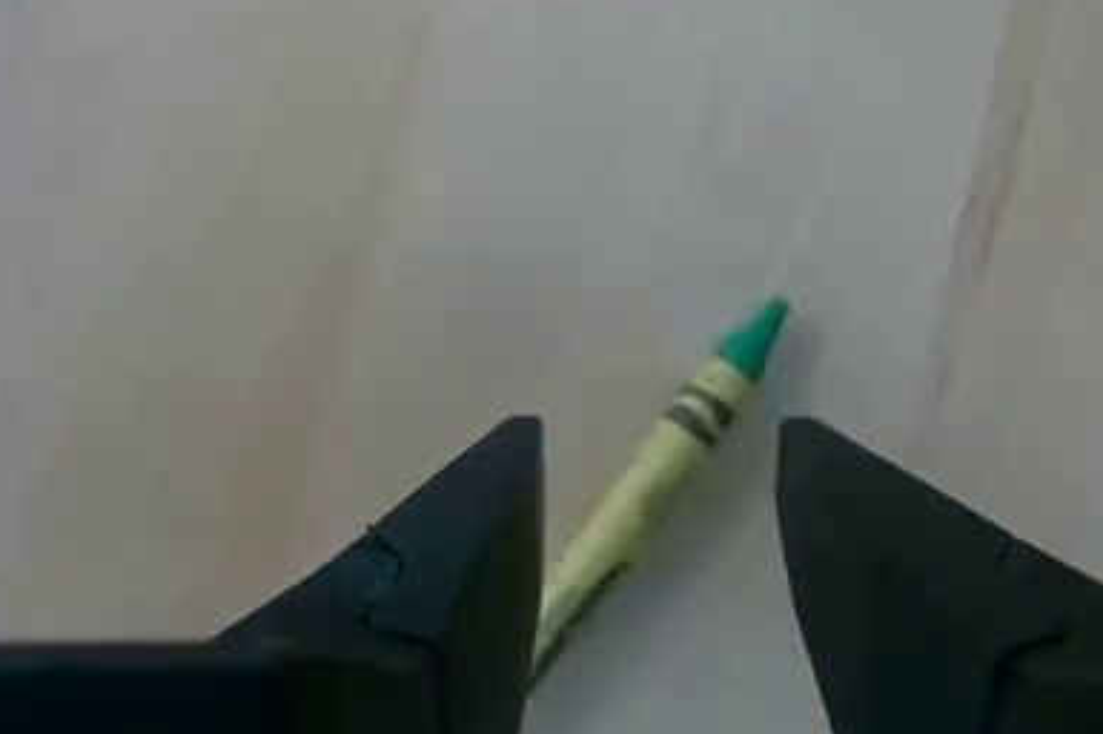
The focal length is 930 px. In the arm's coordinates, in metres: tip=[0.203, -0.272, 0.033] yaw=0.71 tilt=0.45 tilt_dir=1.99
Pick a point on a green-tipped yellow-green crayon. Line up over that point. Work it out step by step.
Green-tipped yellow-green crayon: at (668, 457)
Where the gripper would land: (628, 448)
Gap right in the picture ≈ 0.006 m
Gap up in the picture ≈ -0.001 m
Picture right, in the arm's axes = (cos(yaw), sin(yaw)) = (cos(0.71), sin(0.71)) = (0.758, 0.652)
Picture up, in the arm's axes = (-sin(yaw), cos(yaw)) = (-0.652, 0.758)
Move = gap right · picture right + gap up · picture up = 0.006 · (0.758, 0.652) + (-0.001) · (-0.652, 0.758) = (0.005, 0.003) m
Target = tip + move = (0.203, -0.272) + (0.005, 0.003) = (0.208, -0.269) m
Distance to move = √(0.005² + 0.003²) = 0.006 m
Lined up already (within 0.02 m)? 0.006 < 0.02, so yes
